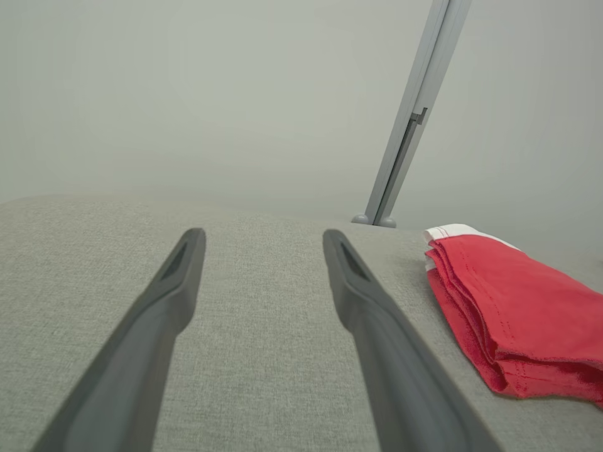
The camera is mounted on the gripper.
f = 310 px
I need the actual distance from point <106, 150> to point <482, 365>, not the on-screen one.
Straight line: 30.4 inches.

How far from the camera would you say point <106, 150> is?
Close to 26.1 inches.

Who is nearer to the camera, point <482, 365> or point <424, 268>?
It's point <482, 365>.

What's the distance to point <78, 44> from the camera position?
Estimated at 21.7 inches.

